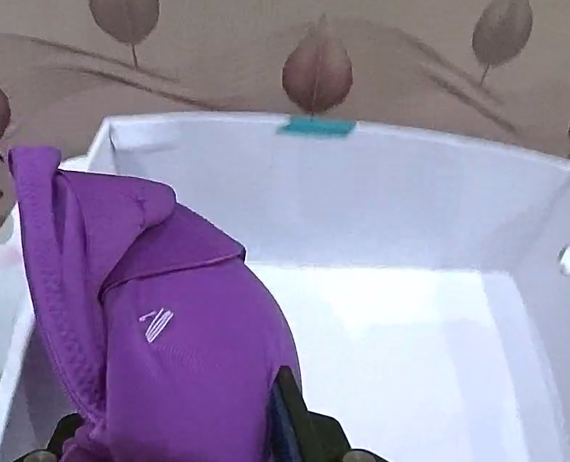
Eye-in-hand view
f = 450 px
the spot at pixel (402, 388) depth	260 mm.
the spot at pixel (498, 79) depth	358 mm.
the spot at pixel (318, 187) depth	258 mm.
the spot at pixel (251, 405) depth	108 mm.
